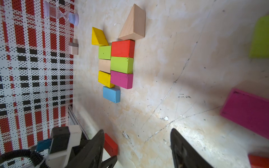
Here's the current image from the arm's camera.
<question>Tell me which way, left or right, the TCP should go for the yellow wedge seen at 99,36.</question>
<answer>Left</answer>
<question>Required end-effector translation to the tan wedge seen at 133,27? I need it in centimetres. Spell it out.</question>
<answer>Left by zero centimetres / up by nine centimetres / forward by eleven centimetres</answer>
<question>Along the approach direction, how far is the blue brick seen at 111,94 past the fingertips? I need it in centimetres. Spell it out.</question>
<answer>Thirteen centimetres</answer>
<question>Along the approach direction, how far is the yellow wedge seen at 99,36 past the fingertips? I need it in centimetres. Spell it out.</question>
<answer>Twenty centimetres</answer>
